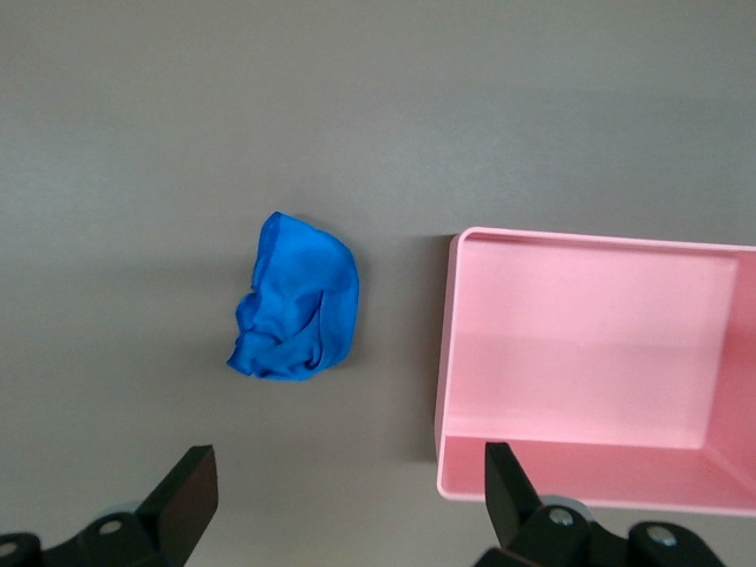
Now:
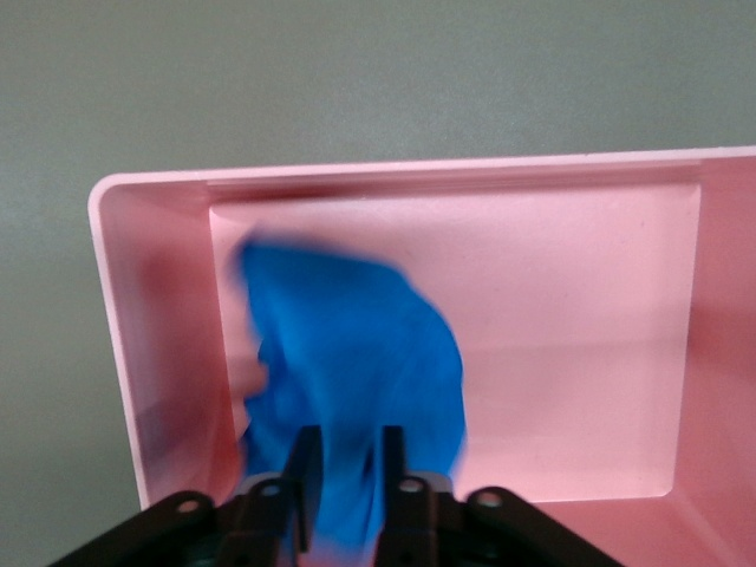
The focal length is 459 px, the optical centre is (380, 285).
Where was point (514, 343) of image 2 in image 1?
[618, 341]
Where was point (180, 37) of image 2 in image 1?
[455, 144]
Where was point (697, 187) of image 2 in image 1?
[734, 260]
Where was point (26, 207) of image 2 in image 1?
[343, 228]
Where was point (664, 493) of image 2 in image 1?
[698, 446]
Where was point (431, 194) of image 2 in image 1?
[584, 248]
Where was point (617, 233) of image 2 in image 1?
[685, 282]
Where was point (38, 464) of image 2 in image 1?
[308, 389]
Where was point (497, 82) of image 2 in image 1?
[628, 189]
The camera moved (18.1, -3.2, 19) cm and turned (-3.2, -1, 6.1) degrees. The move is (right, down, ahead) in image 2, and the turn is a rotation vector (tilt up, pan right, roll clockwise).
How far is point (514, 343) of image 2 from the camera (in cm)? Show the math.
Match in image 1: (618, 341)
Lens distortion: small
Corrected for the turn = (618, 341) rotated by (3.2, 1, -6.1) degrees = (631, 289)
Parallax in x = 631 - 514 = 117 px
Pixels from centre = 631 - 380 = 251 px
Depth = (focal length * move right - pixels from centre * move ahead) / parallax = (459 * 18.1 - 251 * 19) / 117 = (8307.9 - 4769) / 117 = 3538.9 / 117 = 30.2 cm
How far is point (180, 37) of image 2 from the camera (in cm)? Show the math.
Match in image 1: (455, 144)
Lens distortion: small
Corrected for the turn = (455, 144) rotated by (3.2, 1, -6.1) degrees = (448, 107)
Parallax in x = 448 - 180 = 268 px
Pixels from centre = 448 - 380 = 68 px
Depth = (focal length * move right - pixels from centre * move ahead) / parallax = (459 * 18.1 - 68 * 19) / 268 = (8307.9 - 1292) / 268 = 7015.9 / 268 = 26.2 cm
